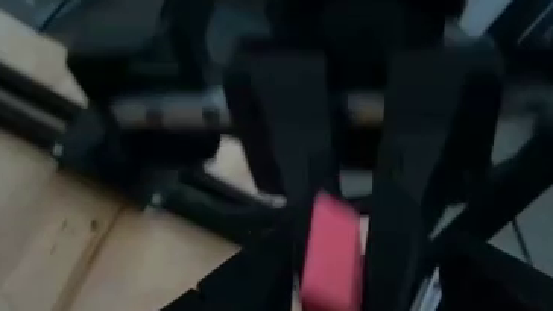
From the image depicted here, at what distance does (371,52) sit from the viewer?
14.7cm

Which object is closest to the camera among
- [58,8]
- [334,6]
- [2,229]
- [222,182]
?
[334,6]

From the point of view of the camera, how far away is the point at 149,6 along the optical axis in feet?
8.711

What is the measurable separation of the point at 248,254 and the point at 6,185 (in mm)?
463

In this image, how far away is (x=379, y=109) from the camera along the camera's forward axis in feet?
0.495

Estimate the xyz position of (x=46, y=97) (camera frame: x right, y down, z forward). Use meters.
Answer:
(-0.251, -0.063, 0.570)

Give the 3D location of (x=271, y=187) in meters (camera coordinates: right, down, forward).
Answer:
(-0.001, 0.010, 0.156)

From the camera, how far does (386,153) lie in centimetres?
12.4

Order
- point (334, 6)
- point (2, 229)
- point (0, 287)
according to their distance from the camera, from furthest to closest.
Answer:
point (2, 229) → point (0, 287) → point (334, 6)

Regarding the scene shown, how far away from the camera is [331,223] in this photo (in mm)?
100

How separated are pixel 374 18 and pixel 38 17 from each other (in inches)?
90.11

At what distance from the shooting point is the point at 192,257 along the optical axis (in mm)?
529

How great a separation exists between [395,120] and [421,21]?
0.038m

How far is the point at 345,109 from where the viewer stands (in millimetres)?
153

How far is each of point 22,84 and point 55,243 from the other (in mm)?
202

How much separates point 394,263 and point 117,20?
2.513m

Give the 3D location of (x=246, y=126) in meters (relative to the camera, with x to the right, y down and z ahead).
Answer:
(-0.008, -0.008, 0.145)

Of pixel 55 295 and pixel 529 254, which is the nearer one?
pixel 55 295

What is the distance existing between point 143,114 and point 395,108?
0.290 ft

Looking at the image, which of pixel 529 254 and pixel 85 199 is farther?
pixel 529 254

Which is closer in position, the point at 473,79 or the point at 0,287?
the point at 473,79

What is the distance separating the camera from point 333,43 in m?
0.149

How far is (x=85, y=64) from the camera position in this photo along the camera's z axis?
156 mm
